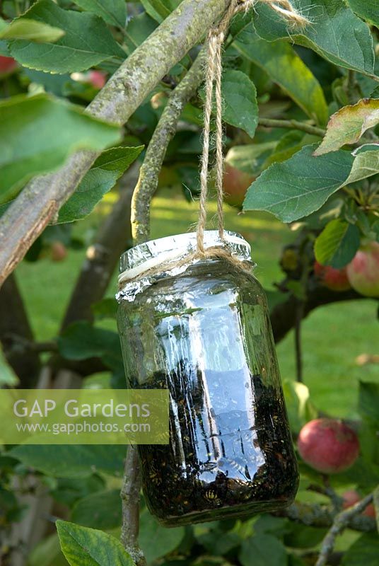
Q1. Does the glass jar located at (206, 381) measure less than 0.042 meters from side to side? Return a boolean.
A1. False

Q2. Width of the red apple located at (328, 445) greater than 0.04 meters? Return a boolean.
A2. True

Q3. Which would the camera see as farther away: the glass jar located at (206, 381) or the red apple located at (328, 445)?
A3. My answer is the red apple.

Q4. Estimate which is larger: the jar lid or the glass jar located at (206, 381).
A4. The glass jar is bigger in reality.

